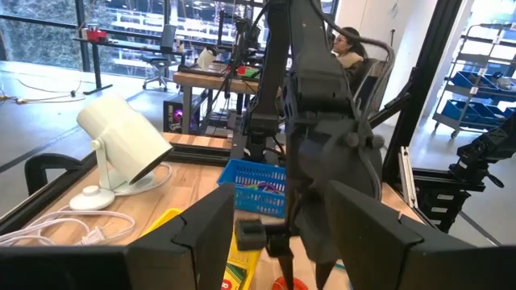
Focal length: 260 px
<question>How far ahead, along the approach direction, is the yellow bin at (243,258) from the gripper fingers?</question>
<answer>19.8 cm</answer>
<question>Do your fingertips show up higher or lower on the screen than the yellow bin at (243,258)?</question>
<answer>Higher</answer>
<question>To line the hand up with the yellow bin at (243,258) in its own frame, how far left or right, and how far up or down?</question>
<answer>Left by 3.4 cm, down by 22.0 cm</answer>
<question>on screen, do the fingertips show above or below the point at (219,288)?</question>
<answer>Above</answer>
